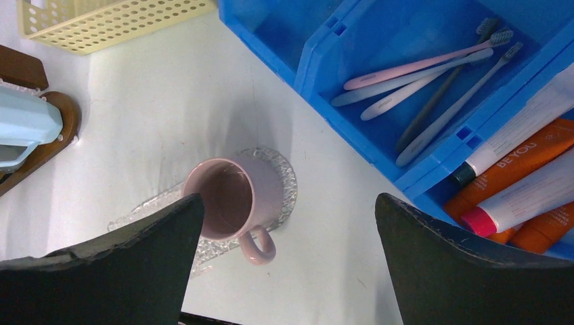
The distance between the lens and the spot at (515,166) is 0.29 metres.
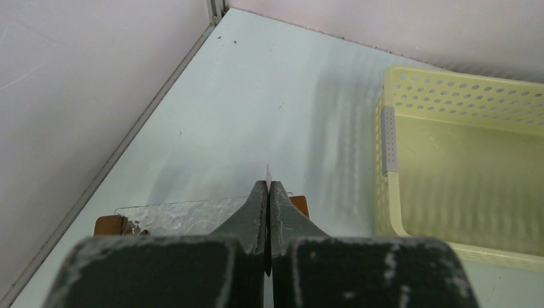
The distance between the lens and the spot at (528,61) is 0.41 metres.
